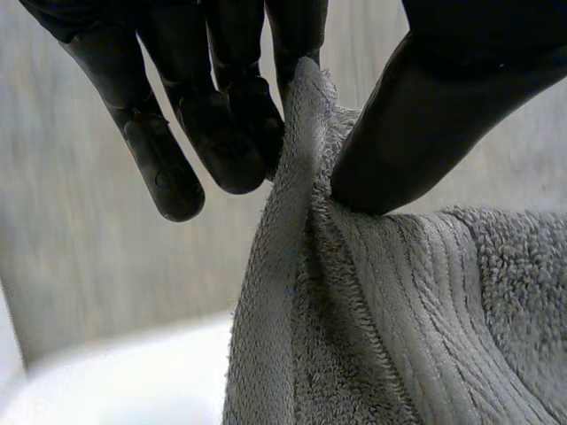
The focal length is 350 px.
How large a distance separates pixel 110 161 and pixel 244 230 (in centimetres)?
21.8

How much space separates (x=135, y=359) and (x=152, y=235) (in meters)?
0.175

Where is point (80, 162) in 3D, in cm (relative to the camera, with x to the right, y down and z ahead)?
(-28.4, -7.4, 48.1)

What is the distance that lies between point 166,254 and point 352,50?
0.440m

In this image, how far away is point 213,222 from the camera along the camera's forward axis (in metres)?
0.540

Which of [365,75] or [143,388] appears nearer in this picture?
[143,388]

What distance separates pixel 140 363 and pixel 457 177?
620 mm

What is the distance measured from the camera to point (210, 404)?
0.373m

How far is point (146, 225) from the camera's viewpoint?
51.4cm

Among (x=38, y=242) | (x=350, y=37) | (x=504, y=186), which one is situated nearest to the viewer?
(x=38, y=242)

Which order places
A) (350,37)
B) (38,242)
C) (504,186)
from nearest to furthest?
1. (38,242)
2. (350,37)
3. (504,186)

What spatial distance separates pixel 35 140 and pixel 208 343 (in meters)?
0.366

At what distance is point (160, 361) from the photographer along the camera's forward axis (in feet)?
1.542

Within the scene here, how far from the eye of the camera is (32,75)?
1.487ft

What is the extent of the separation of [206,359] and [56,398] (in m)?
0.183

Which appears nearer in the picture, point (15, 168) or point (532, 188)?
point (15, 168)

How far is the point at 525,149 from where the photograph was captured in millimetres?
693

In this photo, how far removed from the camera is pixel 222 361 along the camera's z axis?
451 millimetres

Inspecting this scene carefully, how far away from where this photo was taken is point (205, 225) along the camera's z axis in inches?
21.14

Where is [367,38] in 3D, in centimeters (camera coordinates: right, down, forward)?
(13.7, -29.3, 57.2)

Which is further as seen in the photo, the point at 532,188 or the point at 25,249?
the point at 532,188

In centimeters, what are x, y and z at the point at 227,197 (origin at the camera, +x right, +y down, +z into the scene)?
(-8.9, -2.9, 54.2)

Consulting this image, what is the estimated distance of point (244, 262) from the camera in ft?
1.841
